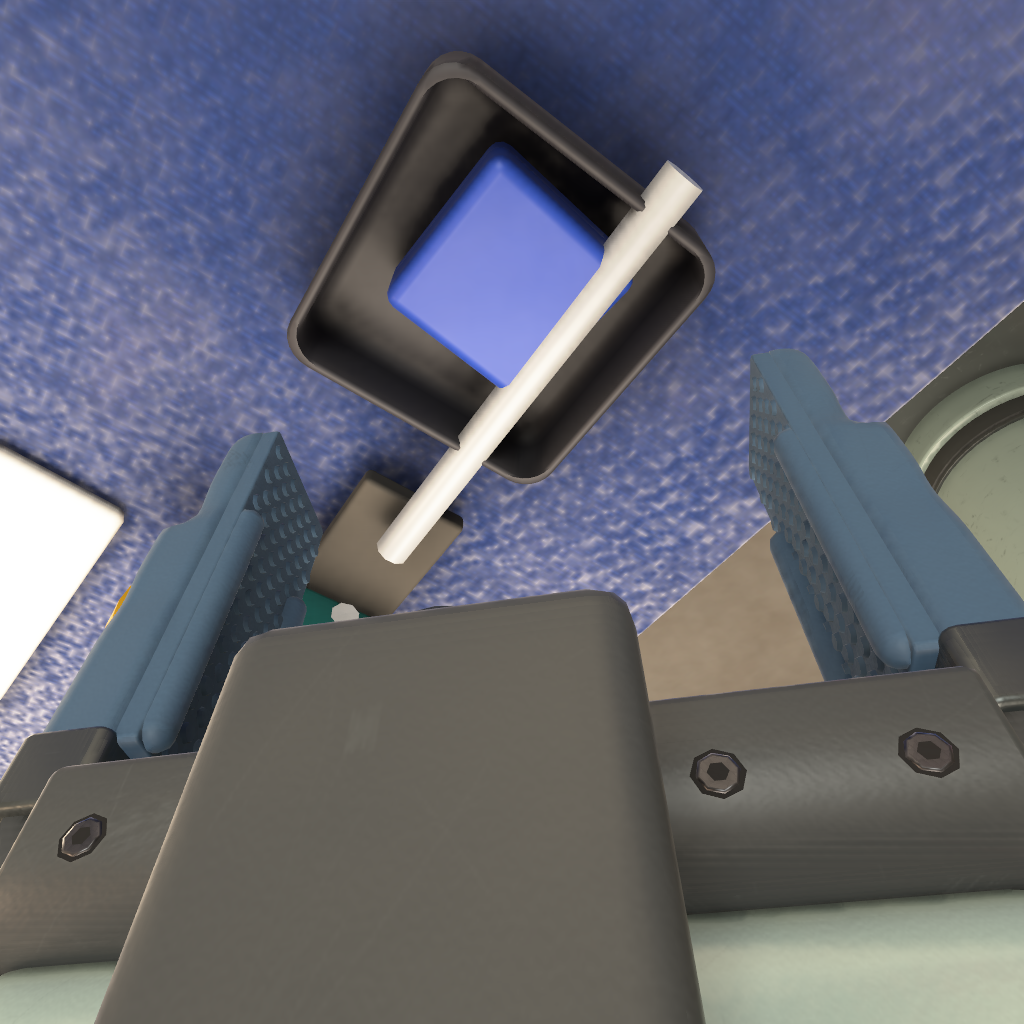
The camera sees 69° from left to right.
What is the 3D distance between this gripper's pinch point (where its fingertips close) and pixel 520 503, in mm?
123

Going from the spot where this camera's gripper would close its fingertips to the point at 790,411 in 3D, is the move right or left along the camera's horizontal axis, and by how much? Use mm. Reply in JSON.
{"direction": "right", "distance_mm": 45}

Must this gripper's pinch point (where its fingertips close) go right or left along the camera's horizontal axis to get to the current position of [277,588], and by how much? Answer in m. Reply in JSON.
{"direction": "left", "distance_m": 0.046}

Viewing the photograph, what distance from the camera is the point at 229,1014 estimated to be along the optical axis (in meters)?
0.04

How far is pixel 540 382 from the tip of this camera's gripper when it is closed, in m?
0.06

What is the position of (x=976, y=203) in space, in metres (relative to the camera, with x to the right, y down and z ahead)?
(0.133, -0.088, 0.214)

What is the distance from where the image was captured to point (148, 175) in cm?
20.9

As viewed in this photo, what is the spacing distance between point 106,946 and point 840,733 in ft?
0.22

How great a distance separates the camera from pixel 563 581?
304 millimetres

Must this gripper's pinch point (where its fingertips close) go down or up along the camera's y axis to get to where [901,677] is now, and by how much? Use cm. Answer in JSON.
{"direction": "down", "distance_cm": 2.9}

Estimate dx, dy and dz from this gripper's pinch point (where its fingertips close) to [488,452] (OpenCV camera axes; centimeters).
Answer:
(-0.9, -0.5, 7.4)

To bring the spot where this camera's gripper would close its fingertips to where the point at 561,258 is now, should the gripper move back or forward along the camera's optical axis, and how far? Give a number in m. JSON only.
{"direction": "forward", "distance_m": 0.038}

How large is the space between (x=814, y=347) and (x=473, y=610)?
0.22 meters

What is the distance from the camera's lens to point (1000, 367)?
3.311ft

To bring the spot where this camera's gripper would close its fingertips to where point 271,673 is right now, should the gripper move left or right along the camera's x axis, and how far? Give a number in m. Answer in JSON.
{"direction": "left", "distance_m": 0.019}

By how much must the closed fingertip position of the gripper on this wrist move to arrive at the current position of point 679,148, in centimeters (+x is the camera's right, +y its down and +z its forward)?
(4.5, -8.7, 4.7)

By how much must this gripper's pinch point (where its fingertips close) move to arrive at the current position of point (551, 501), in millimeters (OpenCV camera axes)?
(13, 9, 122)

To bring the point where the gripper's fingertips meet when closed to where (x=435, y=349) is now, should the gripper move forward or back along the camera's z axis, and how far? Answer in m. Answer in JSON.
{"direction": "forward", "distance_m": 0.079}

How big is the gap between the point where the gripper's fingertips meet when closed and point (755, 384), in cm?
4.9

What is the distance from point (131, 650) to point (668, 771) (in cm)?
7.9
